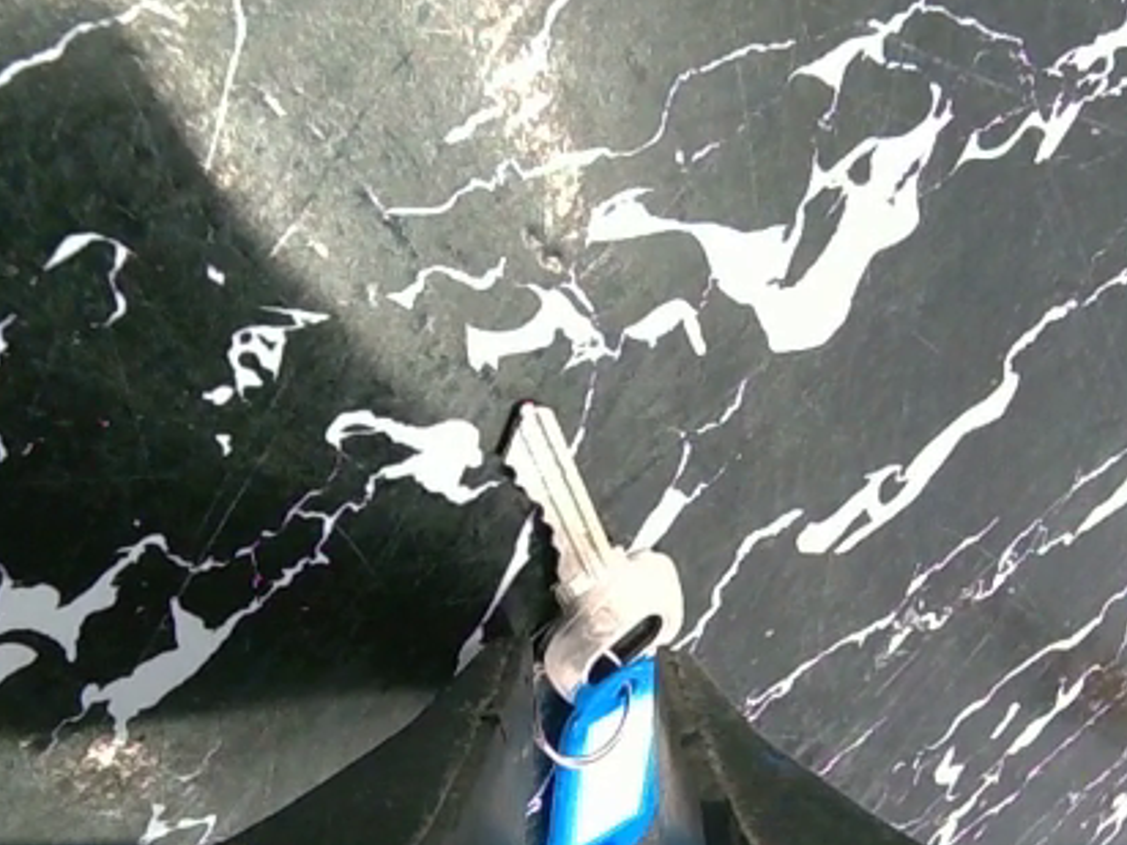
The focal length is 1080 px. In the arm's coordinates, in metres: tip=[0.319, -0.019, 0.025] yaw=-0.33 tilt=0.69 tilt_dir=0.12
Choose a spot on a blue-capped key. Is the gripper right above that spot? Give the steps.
Blue-capped key: pixel (605, 802)
Going straight down, the gripper lands at: (576, 660)
Offset right in the image ≈ 0.007 m
Offset up in the image ≈ -0.035 m
Image right, in the arm's axes = (cos(yaw), sin(yaw)) = (cos(-0.33), sin(-0.33)) = (0.946, -0.324)
Image up, in the arm's axes = (-sin(yaw), cos(yaw)) = (0.324, 0.946)
Move = offset right × image right + offset up × image up = 0.007 × (0.946, -0.324) + (-0.035) × (0.324, 0.946) = (-0.005, -0.035) m
Goal = tip + move = (0.319, -0.019) + (-0.005, -0.035) = (0.314, -0.054) m
Length of the move = √((-0.005)² + (-0.035)²) = 0.035 m
Lined up (within 0.02 m)? 0.035 ≥ 0.02, so no
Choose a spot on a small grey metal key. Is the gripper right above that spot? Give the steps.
Small grey metal key: pixel (616, 597)
Going straight down, the gripper lands at: (576, 660)
Offset right in the image ≈ 0.007 m
Offset up in the image ≈ 0.008 m
Image right, in the arm's axes = (cos(yaw), sin(yaw)) = (cos(-0.33), sin(-0.33)) = (0.946, -0.324)
Image up, in the arm's axes = (-sin(yaw), cos(yaw)) = (0.324, 0.946)
Move = offset right × image right + offset up × image up = 0.007 × (0.946, -0.324) + 0.008 × (0.324, 0.946) = (0.009, 0.005) m
Goal = tip + move = (0.319, -0.019) + (0.009, 0.005) = (0.328, -0.014) m
Length of the move = √(0.009² + 0.005²) = 0.010 m
Lined up (within 0.02 m)? 0.010 < 0.02, so yes
